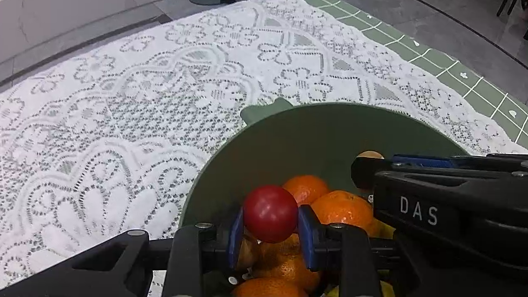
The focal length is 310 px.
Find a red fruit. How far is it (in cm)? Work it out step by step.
Pixel: (268, 209)
Edge pixels: (270, 185), (270, 242)
Size in the image = 242 - 185 = 57 px
True size ≈ 2.7 cm
Distance = focal length * true size / size in the image = 310 * 2.7 / 57 = 14.7 cm
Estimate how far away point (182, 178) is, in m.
0.254
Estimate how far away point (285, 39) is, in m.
0.428
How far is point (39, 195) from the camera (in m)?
0.223
